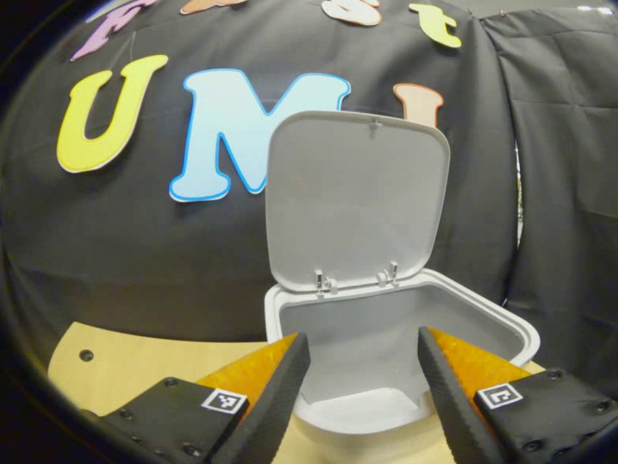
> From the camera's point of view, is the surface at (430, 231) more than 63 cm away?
no
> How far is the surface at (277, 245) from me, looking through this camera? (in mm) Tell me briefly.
The range from the camera to the surface at (277, 245) is 251 mm.
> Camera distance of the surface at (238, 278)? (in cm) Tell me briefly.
The surface at (238, 278) appears at a camera distance of 50.6 cm.
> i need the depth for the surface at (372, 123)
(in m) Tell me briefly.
The distance between the lens and the surface at (372, 123) is 0.231 m.
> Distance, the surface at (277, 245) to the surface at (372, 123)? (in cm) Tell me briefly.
The surface at (277, 245) and the surface at (372, 123) sit about 17.1 cm from each other.
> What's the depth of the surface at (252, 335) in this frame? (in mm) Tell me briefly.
From the lens, the surface at (252, 335) is about 552 mm away.
